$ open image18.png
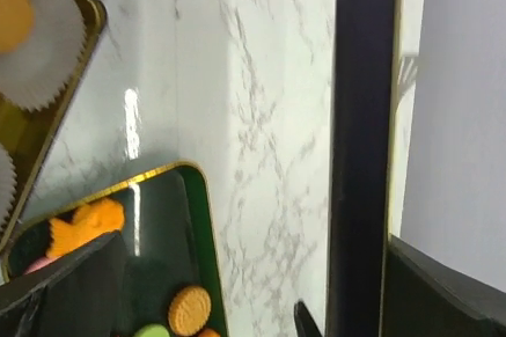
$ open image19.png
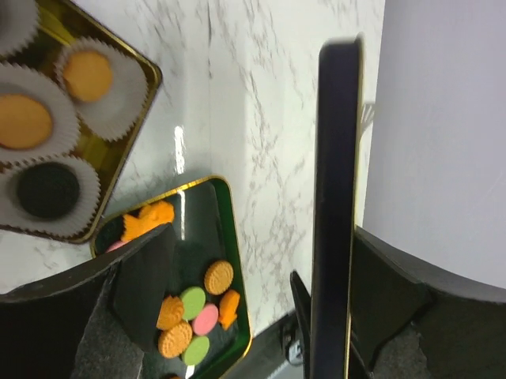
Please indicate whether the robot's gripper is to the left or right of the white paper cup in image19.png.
right
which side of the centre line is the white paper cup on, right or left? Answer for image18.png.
left
